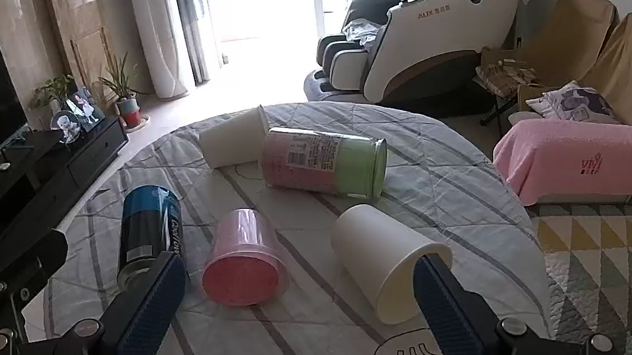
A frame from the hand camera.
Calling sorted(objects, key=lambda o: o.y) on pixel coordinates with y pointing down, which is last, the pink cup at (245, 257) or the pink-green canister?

the pink cup

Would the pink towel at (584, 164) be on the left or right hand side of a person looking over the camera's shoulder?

right

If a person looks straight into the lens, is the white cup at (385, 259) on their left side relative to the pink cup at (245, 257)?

yes

